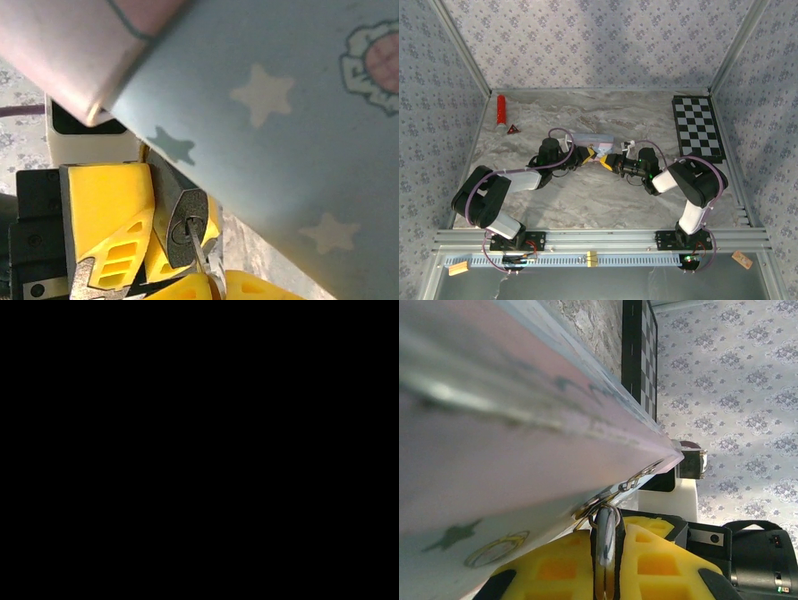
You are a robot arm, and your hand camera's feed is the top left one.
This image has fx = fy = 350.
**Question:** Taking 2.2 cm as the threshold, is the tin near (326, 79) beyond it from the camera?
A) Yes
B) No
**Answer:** A) Yes

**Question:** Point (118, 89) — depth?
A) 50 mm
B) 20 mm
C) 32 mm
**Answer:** A) 50 mm

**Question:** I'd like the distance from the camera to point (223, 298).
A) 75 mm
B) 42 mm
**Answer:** A) 75 mm

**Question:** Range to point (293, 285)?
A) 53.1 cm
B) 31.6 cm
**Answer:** B) 31.6 cm

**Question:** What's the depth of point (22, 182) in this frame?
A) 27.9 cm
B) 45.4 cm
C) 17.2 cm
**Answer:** C) 17.2 cm

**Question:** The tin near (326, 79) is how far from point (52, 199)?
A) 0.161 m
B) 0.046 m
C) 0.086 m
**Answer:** A) 0.161 m

